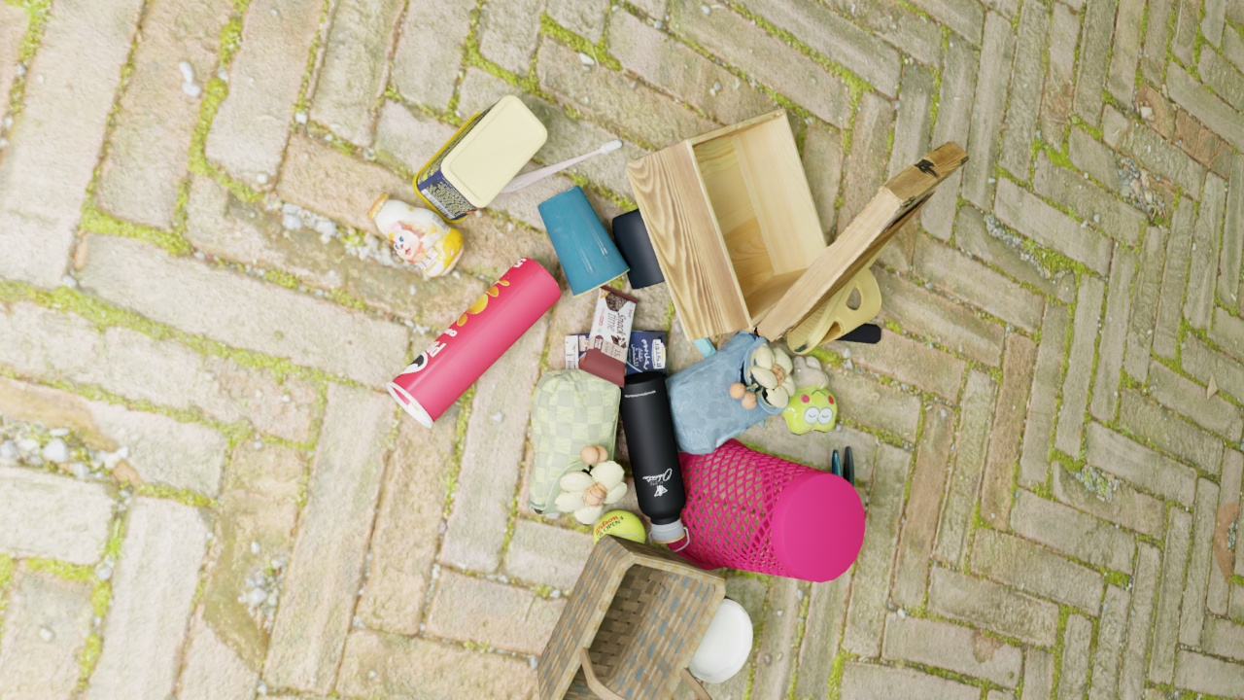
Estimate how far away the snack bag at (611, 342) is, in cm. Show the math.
Edges: (623, 292), (600, 377)
Physical span parallel to the image plane ≈ 10.8 cm
Span in pixels = sqrt((623 - 600)^2 + (377 - 292)^2) = 88 px
Focal length ≈ 890 px
Distance from the camera = focal length * physical span / span in pixels = 890 * 10.8 / 88 = 109.2 cm
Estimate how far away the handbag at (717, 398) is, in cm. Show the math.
Edges: (673, 423), (789, 357)
Physical span parallel to the image plane ≈ 17.4 cm
Span in pixels = sqrt((789 - 673)^2 + (423 - 357)^2) = 133 px
Distance from the camera = focal length * physical span / span in pixels = 890 * 17.4 / 133 = 116.4 cm
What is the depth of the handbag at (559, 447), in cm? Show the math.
Edges: (559, 370), (556, 514)
Physical span parallel to the image plane ≈ 17.2 cm
Span in pixels = sqrt((559 - 556)^2 + (514 - 370)^2) = 144 px
Distance from the camera = focal length * physical span / span in pixels = 890 * 17.2 / 144 = 106.3 cm
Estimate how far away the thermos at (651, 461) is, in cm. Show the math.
Edges: (639, 372), (669, 548)
Physical span parallel to the image plane ≈ 22.3 cm
Span in pixels = sqrt((669 - 639)^2 + (548 - 372)^2) = 179 px
Distance from the camera = focal length * physical span / span in pixels = 890 * 22.3 / 179 = 110.9 cm
